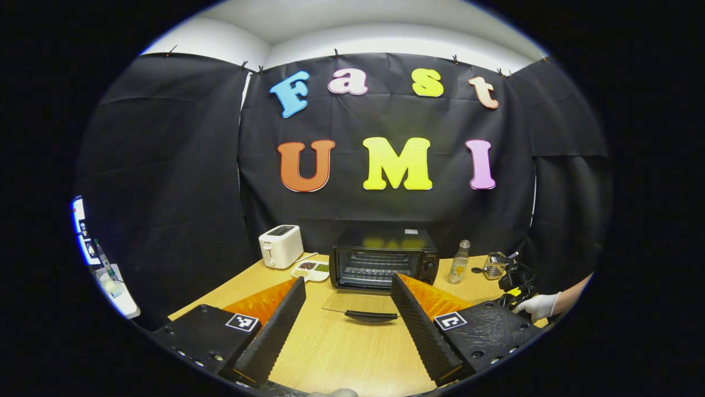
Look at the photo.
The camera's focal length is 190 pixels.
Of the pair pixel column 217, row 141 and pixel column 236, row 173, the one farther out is pixel column 236, row 173.
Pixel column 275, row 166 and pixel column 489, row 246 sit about 122.7 cm from each other.
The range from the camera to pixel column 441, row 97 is 72.6 cm.
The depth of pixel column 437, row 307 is 8.3 cm.
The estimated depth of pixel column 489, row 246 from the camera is 73.7 cm.
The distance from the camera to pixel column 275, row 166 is 85.5 cm.
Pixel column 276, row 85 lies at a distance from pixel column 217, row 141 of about 51.1 cm.
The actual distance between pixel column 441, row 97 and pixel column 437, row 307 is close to 101.9 cm.
